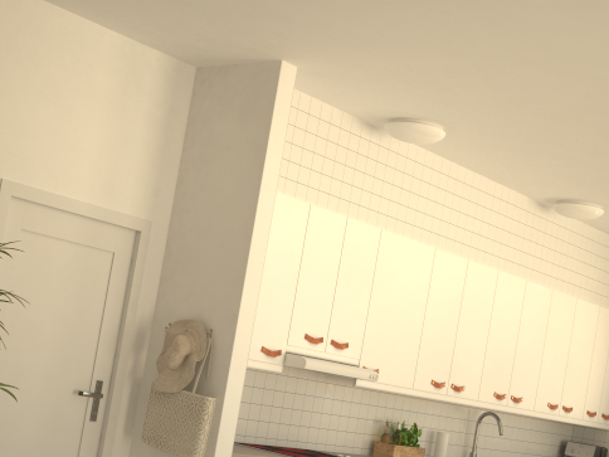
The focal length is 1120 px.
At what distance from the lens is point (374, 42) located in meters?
5.12

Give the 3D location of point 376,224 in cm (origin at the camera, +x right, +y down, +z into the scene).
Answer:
(43, -2, 676)

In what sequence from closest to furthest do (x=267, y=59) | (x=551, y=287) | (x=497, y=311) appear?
(x=267, y=59) → (x=497, y=311) → (x=551, y=287)

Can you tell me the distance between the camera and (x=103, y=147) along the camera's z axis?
555 cm

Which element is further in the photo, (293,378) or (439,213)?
(439,213)

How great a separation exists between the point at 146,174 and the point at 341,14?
1.50m

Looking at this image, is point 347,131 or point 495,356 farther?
point 495,356

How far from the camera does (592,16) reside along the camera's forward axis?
14.5ft

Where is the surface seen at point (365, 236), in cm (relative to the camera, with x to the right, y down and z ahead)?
(36, 5, 667)

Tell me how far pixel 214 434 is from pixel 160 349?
612 millimetres

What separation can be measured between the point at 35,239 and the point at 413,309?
8.86 ft

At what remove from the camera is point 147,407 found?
5.63m

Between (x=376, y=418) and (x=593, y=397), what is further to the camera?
(x=593, y=397)

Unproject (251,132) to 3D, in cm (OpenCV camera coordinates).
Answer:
(-27, -48, 566)

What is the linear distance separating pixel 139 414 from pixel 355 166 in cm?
195

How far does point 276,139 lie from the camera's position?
18.4 feet

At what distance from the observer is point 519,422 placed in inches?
348

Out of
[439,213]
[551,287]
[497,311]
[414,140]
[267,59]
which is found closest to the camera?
[267,59]

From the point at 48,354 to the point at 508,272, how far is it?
12.3 feet

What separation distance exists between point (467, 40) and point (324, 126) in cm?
157

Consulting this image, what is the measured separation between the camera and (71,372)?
5.48 m

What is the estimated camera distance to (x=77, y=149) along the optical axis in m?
5.43

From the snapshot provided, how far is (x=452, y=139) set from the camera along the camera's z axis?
673 centimetres
